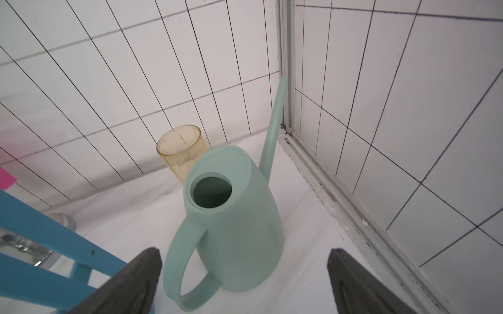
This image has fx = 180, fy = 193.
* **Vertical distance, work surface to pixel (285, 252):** 0.0 inches.
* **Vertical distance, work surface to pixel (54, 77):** 10.0 inches.
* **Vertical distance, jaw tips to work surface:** 8.3 inches.
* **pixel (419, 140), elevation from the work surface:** 5.4 inches.
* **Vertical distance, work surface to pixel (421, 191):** 3.1 inches.
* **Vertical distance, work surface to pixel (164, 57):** 9.2 inches.
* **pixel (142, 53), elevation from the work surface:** 9.9 inches.
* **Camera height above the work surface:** 12.3 inches.
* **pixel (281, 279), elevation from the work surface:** 0.0 inches.
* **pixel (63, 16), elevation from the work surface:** 12.9 inches.
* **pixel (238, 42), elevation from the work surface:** 8.8 inches.
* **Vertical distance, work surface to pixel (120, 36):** 11.2 inches.
